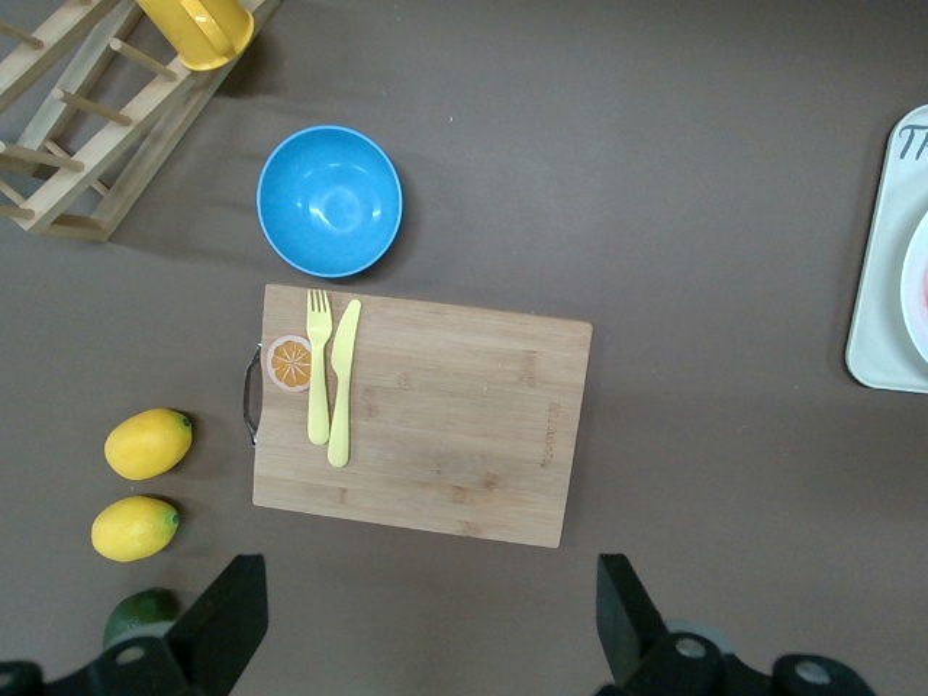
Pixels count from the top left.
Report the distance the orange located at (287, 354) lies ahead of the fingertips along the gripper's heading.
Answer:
Roughly 41.1 centimetres.
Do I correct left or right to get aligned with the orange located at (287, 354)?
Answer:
Easy: left.
